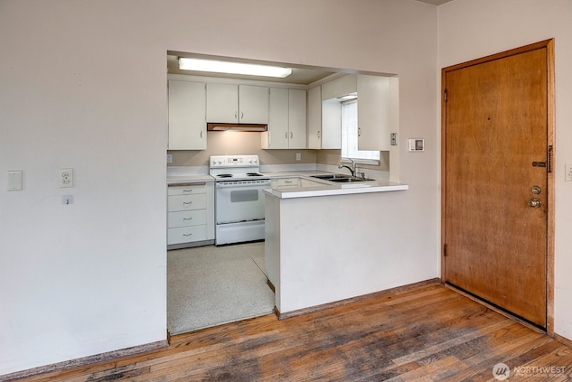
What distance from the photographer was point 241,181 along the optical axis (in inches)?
178

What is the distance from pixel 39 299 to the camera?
194cm

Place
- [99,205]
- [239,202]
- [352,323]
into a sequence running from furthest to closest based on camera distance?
[239,202] > [352,323] > [99,205]

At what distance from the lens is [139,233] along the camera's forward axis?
2127 mm

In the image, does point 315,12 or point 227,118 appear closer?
point 315,12

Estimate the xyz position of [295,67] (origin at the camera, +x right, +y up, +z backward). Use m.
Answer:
(0.08, 0.95, -2.56)

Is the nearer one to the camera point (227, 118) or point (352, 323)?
point (352, 323)

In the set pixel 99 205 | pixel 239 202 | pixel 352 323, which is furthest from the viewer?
pixel 239 202

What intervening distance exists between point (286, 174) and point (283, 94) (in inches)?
48.0

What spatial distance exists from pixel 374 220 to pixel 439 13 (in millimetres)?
1944

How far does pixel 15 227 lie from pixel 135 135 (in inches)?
32.7

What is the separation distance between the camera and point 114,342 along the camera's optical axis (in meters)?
2.11

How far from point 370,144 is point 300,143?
6.28 feet

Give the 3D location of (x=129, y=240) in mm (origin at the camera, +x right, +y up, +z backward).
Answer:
(-991, -315, -2110)

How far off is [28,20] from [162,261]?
5.13 feet

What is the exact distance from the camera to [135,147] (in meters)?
2.09

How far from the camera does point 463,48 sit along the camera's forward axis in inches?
110

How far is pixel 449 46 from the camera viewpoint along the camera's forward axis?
2.92 metres

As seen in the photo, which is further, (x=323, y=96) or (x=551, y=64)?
(x=323, y=96)

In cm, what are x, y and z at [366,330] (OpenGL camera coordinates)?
(58, -101, -239)

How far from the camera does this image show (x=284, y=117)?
200 inches

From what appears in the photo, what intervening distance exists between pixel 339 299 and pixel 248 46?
2.09 meters

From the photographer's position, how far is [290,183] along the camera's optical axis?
16.1ft
